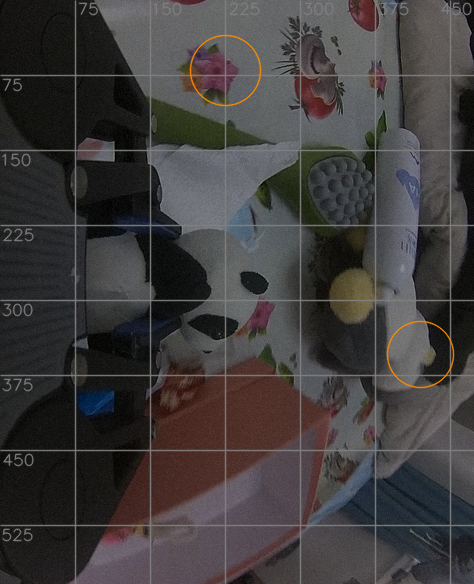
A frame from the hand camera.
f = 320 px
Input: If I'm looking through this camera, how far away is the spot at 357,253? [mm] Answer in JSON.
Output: {"result_mm": 353}
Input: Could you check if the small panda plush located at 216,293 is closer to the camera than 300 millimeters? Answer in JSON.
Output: {"result": true}
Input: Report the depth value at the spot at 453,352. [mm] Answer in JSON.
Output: {"result_mm": 456}
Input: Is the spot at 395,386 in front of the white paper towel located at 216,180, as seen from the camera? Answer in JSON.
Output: {"result": false}
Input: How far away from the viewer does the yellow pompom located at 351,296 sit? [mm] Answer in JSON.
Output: {"result_mm": 301}
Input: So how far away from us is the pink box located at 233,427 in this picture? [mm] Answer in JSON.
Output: {"result_mm": 281}
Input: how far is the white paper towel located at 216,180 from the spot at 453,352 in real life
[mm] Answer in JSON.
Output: {"result_mm": 489}
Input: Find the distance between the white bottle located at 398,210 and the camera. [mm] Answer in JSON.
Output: {"result_mm": 305}
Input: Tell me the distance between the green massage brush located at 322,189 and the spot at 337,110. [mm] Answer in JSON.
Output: {"result_mm": 123}
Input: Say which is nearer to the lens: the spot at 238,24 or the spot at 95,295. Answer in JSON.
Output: {"result": "spot at 95,295"}
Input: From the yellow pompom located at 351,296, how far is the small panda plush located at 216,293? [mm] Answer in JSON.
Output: {"result_mm": 199}
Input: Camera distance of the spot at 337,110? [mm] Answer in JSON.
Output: {"result_mm": 316}
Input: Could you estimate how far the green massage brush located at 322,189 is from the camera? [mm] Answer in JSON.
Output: {"result_mm": 287}
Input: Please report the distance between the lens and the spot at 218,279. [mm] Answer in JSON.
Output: {"result_mm": 143}
